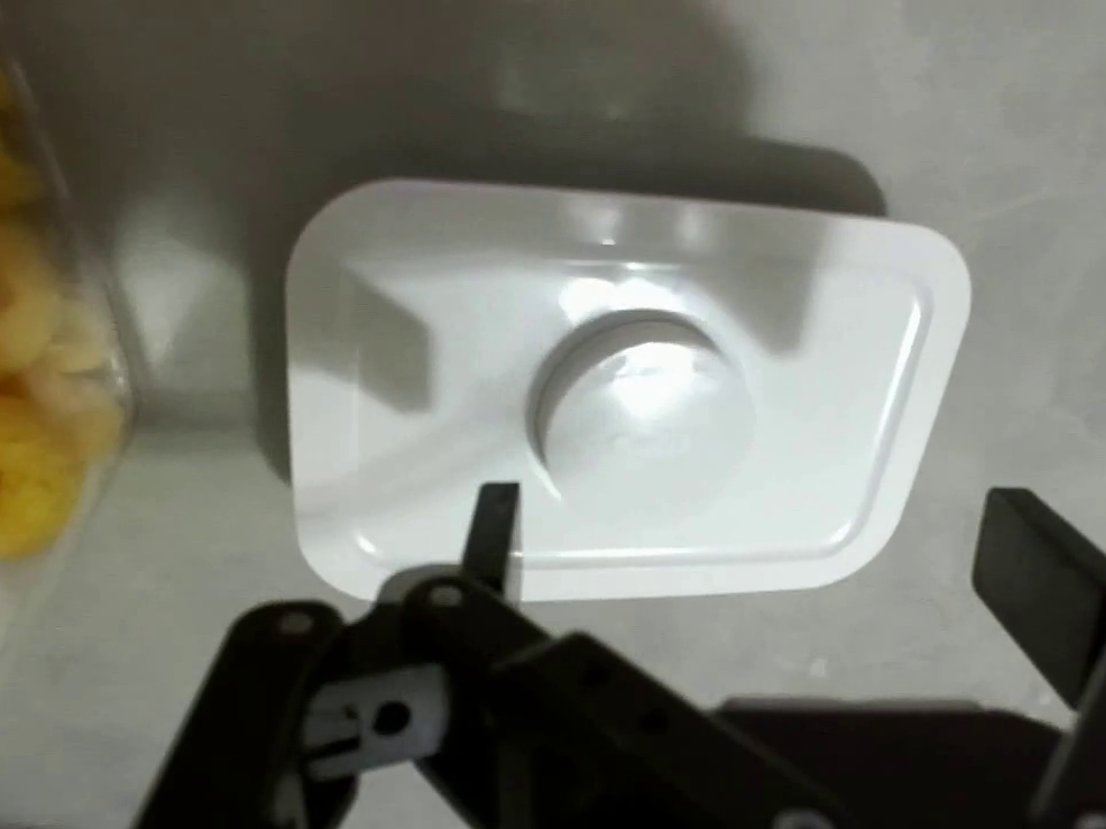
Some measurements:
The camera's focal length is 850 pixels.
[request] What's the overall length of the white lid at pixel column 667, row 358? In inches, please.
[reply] Looks like 6.9 in.
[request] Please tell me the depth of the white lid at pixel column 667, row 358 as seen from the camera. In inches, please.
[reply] It's roughly 8.1 in from the lens.
